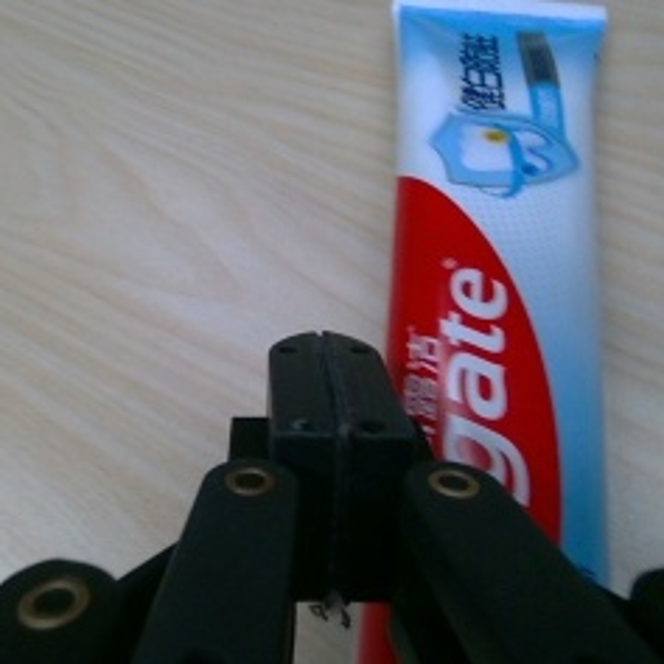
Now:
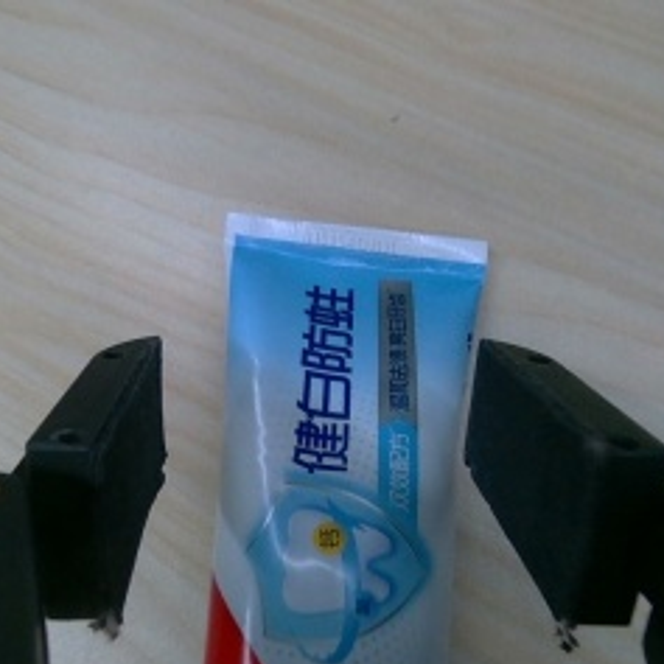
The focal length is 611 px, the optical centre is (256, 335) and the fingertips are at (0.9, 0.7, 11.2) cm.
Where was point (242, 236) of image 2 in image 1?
[407, 6]
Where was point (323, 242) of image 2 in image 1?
[472, 9]
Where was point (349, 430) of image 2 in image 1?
[504, 93]
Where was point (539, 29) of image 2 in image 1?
out of view
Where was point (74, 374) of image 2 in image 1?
[267, 117]
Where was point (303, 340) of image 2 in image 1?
[461, 53]
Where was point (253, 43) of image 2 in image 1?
out of view
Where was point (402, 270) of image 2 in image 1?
[535, 24]
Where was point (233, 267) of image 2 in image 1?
[402, 23]
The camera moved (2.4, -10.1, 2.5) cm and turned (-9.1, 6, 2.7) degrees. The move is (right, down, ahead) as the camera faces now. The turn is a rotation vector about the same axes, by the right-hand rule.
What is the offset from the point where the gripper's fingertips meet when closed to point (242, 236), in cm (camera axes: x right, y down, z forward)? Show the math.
Same point in image 1: (407, 6)
Lens distortion: small
With the camera's turn undone = (407, 6) rotated by (9.1, -6, -2.7) degrees = (334, -130)
Parallax in y = -130 - 236 = -366 px
Pixels from centre = -130 - 335 = -465 px
Depth = (focal length × move down - pixels from centre × move ahead) / parallax = (611 × (-10.1) - (-465) × 2.5) / (-366) = (-6171.1 - (-1162.5)) / (-366) = -5008.6 / (-366) = 13.7 cm
Right of the camera = (x - centre x) × depth / focal length = (242 - 256) × 13.7 / 611 = -0.3 cm
Down from the camera = (y - centre y) × depth / focal length = (236 - 335) × 13.7 / 611 = -2.2 cm
From the fingertips = (right, down, depth) - fingertips = (-0.3, -2.2, 13.7) - (0.9, 0.7, 11.2) = (-1.2, -2.9, 2.5) cm
Between the fingers? no
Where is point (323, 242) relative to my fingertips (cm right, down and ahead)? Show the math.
Same point in image 1: (472, 9)
Lens distortion: small
With the camera's turn undone = (472, 9) rotated by (9.1, -6, -2.7) degrees = (402, -125)
Parallax in y = -125 - 242 = -367 px
Pixels from centre = -125 - 335 = -460 px
Depth = (focal length × move down - pixels from centre × move ahead) / parallax = (611 × (-10.1) - (-460) × 2.5) / (-367) = (-6171.1 - (-1150)) / (-367) = -5021.1 / (-367) = 13.7 cm
Right of the camera = (x - centre x) × depth / focal length = (323 - 256) × 13.7 / 611 = 1.5 cm
Down from the camera = (y - centre y) × depth / focal length = (242 - 335) × 13.7 / 611 = -2.1 cm
From the fingertips = (right, down, depth) - fingertips = (1.5, -2.1, 13.7) - (0.9, 0.7, 11.2) = (0.6, -2.8, 2.5) cm
Between the fingers? no
